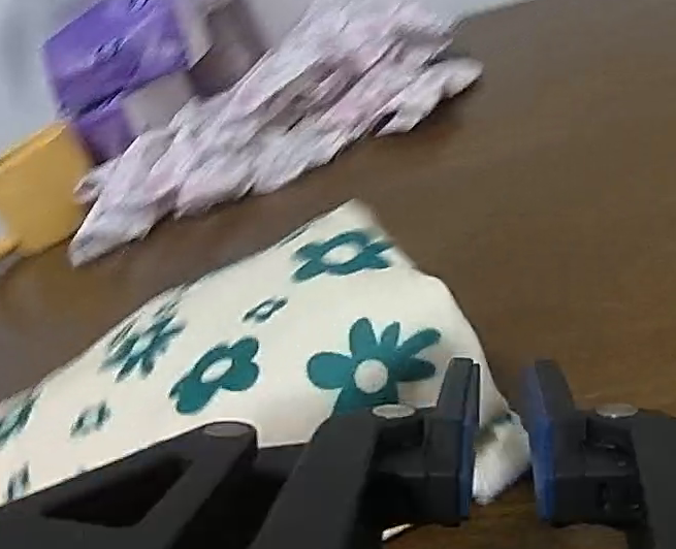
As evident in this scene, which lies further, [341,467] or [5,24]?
[5,24]

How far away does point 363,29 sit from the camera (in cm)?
59.2

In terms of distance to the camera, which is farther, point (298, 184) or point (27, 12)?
point (27, 12)

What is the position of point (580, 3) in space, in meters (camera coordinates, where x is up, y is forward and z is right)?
(0.232, 0.609, 0.203)

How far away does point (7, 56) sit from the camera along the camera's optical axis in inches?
39.75

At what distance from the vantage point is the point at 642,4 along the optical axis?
540mm

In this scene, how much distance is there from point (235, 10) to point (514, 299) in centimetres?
66.2

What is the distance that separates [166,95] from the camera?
2.291 feet

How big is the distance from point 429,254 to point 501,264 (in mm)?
42

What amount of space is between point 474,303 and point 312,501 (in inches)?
8.69

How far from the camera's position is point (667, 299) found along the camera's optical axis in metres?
0.240

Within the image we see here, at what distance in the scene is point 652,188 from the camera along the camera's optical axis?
0.302 meters

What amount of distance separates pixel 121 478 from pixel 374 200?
0.347 metres

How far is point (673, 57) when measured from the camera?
41.8cm

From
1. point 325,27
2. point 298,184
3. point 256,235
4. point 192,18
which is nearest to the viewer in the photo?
point 256,235

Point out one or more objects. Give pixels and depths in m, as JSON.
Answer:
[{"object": "yellow mug", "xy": [24, 194], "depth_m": 0.609}]

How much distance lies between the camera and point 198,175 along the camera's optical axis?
20.41 inches

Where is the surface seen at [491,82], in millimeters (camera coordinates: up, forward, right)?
(132, 514, 104)
